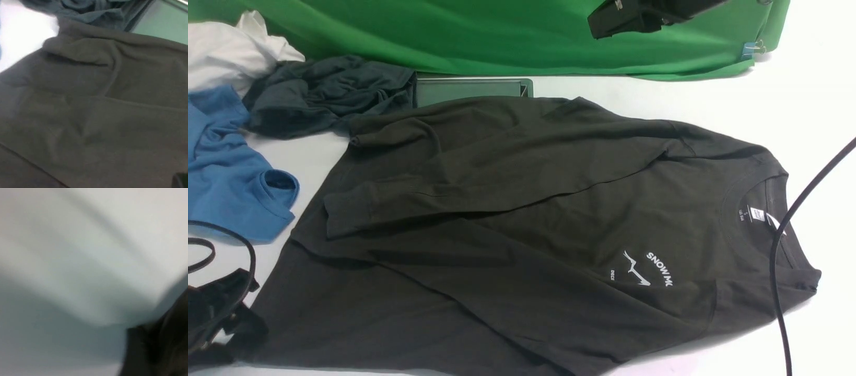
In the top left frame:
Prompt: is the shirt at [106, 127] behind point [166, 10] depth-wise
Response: No

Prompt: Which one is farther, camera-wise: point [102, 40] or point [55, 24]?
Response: Point [55, 24]

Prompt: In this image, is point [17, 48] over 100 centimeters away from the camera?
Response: No

